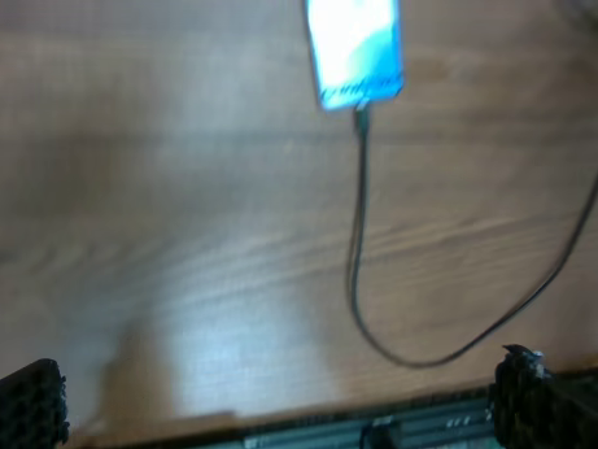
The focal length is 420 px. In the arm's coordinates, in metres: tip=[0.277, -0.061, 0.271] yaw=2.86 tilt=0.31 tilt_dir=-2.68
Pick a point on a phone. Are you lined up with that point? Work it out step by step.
Phone: at (353, 25)
Going straight down, the gripper lands at: (190, 193)
Offset right in the image: about 0.138 m
Offset up in the image: about 0.140 m
Image right, in the arm's axes = (cos(yaw), sin(yaw)) = (cos(2.86), sin(2.86)) = (-0.961, 0.278)
Image up, in the arm's axes = (-sin(yaw), cos(yaw)) = (-0.278, -0.961)
Move = offset right * image right + offset up * image up = 0.138 * (-0.961, 0.278) + 0.140 * (-0.278, -0.961) = (-0.172, -0.096) m
Goal = tip + move = (0.277, -0.061) + (-0.172, -0.096) = (0.105, -0.157) m
Length of the move = sqrt((-0.172)^2 + (-0.096)^2) = 0.197 m
Lined up (within 0.02 m)? 0.197 >= 0.02, so no
